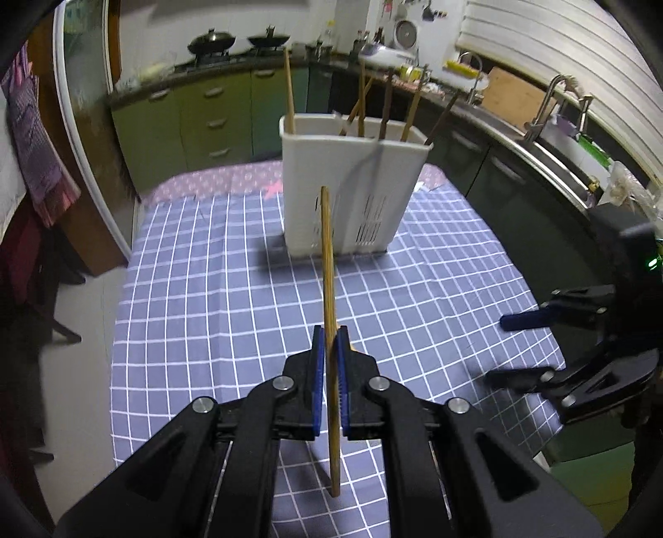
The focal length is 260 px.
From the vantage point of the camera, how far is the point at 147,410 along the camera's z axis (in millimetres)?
179

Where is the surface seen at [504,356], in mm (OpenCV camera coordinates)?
(225, 109, 256)

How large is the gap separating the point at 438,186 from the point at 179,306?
49.8 cm

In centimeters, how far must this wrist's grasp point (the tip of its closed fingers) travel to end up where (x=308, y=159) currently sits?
15.2

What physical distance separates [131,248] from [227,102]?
1.03 m

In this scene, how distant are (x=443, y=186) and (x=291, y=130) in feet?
1.24

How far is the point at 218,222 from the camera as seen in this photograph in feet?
1.11

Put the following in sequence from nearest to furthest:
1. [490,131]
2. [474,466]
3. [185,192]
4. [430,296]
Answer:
[474,466]
[430,296]
[185,192]
[490,131]

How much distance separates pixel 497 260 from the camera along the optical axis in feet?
1.18

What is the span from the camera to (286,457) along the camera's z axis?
0.18 metres

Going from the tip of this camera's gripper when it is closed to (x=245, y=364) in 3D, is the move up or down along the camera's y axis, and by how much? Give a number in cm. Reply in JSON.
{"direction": "down", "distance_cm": 5.6}

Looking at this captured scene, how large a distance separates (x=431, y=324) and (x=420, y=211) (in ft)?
0.70

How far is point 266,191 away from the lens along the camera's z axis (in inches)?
15.39

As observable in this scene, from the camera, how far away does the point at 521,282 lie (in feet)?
1.11

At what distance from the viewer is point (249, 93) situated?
1249 millimetres

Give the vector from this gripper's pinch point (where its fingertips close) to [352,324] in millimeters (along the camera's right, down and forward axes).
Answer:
(26, 22, 138)

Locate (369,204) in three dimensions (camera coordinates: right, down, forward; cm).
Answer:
(4.3, -7.1, 26.1)

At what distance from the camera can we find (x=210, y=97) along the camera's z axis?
1.14 metres

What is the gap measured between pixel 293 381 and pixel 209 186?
0.41 m

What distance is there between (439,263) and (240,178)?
352 millimetres

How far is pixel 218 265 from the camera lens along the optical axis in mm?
296

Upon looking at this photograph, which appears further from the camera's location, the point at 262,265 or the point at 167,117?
the point at 167,117

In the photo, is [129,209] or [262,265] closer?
[262,265]

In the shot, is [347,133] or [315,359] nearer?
[315,359]

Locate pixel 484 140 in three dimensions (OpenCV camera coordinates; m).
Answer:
(0.517, -0.439, 0.650)

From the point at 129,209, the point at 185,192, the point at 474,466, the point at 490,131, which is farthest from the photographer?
the point at 129,209

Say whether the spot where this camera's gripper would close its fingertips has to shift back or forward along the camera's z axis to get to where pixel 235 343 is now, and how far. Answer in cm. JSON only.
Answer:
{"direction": "forward", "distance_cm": 11.0}
